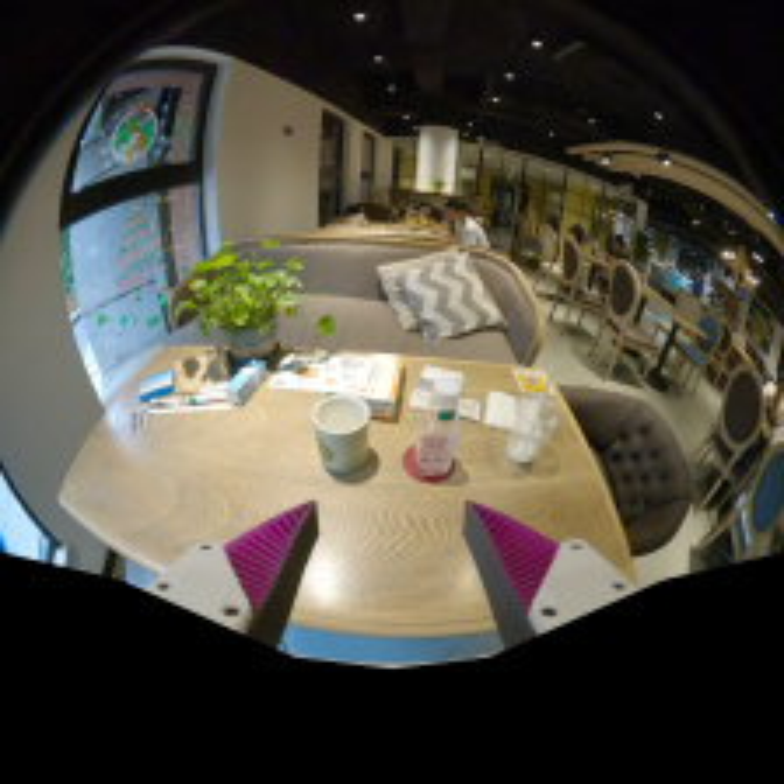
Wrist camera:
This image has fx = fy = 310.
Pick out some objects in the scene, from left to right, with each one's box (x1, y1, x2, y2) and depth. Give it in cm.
blue and white box: [140, 371, 175, 402], 57.2 cm
green potted plant: [175, 242, 336, 360], 56.3 cm
blue and white box: [228, 360, 266, 406], 57.5 cm
gray sofa: [234, 238, 546, 364], 153.0 cm
white ceramic mug: [312, 392, 371, 472], 49.7 cm
gray chevron pillow: [396, 256, 508, 340], 130.1 cm
clear plastic bottle: [416, 378, 462, 476], 43.0 cm
clear glass cup: [508, 392, 560, 466], 45.4 cm
wooden dining chair: [536, 224, 560, 294], 318.8 cm
wooden dining chair: [550, 238, 606, 332], 245.5 cm
wooden dining chair: [588, 259, 658, 385], 173.6 cm

